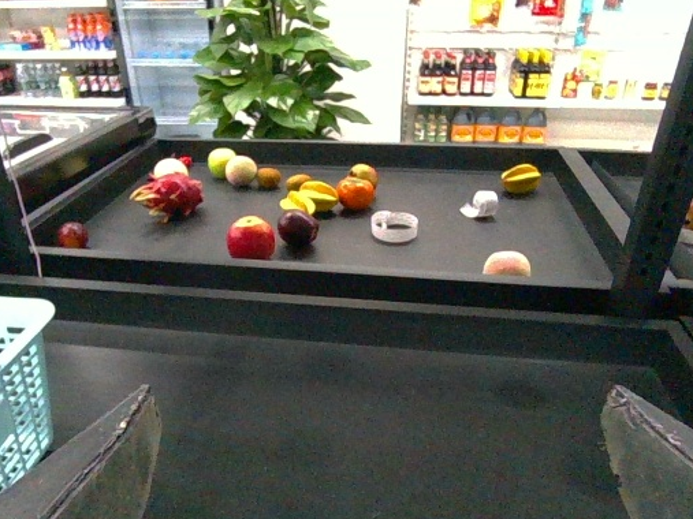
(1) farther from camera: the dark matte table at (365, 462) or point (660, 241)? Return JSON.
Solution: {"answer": "point (660, 241)"}
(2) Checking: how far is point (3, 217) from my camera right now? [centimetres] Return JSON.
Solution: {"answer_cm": 87}
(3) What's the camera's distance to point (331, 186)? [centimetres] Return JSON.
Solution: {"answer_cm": 143}
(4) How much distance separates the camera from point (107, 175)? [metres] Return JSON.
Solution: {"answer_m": 1.38}
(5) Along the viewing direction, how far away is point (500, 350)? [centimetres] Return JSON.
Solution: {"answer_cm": 80}
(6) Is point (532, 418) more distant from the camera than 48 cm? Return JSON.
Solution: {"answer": true}
